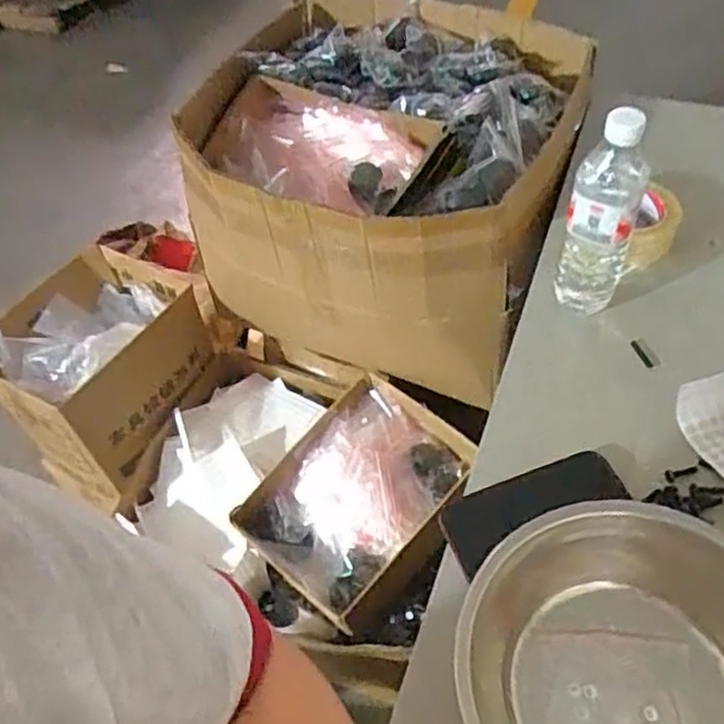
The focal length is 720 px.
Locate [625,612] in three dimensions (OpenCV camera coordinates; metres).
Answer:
(0.214, 0.203, 0.582)

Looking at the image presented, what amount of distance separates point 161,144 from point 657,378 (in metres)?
2.24

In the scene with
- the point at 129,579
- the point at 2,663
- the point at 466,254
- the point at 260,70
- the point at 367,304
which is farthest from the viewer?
the point at 260,70

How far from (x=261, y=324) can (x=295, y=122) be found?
1.183 ft

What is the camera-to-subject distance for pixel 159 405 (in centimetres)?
122.8

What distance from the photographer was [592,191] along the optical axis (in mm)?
679

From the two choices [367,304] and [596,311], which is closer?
[596,311]

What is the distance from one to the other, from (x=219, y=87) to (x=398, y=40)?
11.68 inches

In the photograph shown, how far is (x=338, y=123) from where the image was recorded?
1.04 meters

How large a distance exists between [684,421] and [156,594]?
54.7 centimetres

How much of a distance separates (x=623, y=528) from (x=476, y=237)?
0.40 meters

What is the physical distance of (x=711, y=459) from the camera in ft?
2.17

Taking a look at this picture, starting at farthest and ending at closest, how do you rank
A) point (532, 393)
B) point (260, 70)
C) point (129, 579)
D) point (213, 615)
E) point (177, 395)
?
1. point (177, 395)
2. point (260, 70)
3. point (532, 393)
4. point (213, 615)
5. point (129, 579)

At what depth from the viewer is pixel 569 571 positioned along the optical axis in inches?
22.62

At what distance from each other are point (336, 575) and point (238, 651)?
70.5 centimetres

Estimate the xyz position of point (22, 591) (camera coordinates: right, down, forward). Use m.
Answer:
(-0.104, 0.070, 0.220)

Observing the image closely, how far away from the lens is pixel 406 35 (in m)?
1.12

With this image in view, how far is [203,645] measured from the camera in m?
0.32

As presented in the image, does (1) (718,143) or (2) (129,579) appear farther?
(1) (718,143)

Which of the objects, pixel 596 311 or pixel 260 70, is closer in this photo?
pixel 596 311

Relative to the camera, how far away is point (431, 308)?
97.1 cm

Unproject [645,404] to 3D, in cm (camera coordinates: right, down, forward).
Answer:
(28.3, 4.2, 71.7)

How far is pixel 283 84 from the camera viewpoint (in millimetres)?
1108
